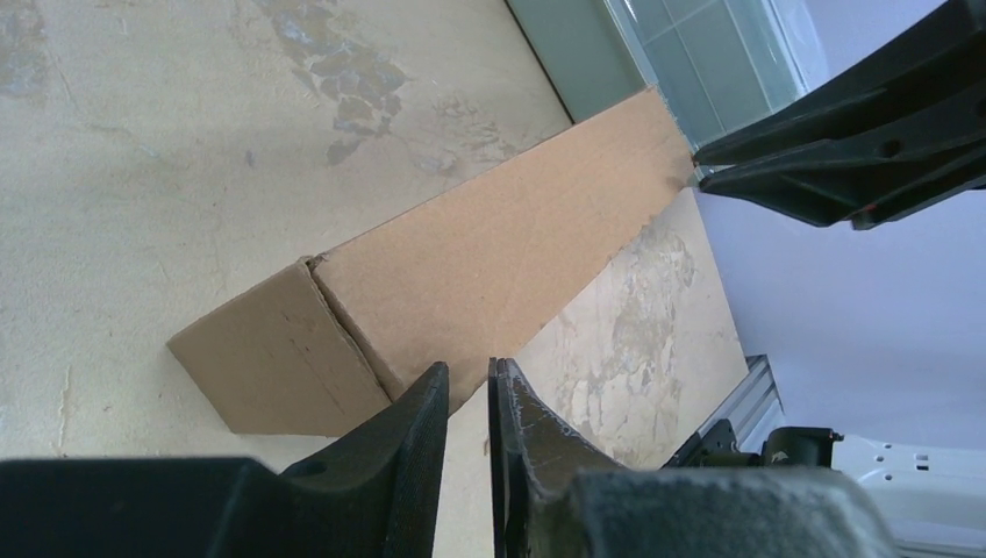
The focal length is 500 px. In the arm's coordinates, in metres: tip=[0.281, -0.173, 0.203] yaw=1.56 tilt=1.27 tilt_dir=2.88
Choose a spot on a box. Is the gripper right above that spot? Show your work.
Box: pixel (443, 287)
Spot straight below the gripper: (268, 409)
Gap right in the image ≈ -0.006 m, after correcting for the viewing angle (in raw pixels, the point is right of the landing spot)
Gap up in the image ≈ 0.025 m
Image right, in the arm's axes = (cos(yaw), sin(yaw)) = (cos(1.56), sin(1.56)) = (0.011, 1.000)
Image up, in the arm's axes = (-sin(yaw), cos(yaw)) = (-1.000, 0.011)
Move = gap right * image right + gap up * image up = -0.006 * (0.011, 1.000) + 0.025 * (-1.000, 0.011) = (-0.025, -0.006) m
Goal = tip + move = (0.281, -0.173) + (-0.025, -0.006) = (0.256, -0.179) m
Distance to move = sqrt((-0.025)^2 + (-0.006)^2) = 0.026 m
Lined up (within 0.02 m)? 0.026 >= 0.02, so no
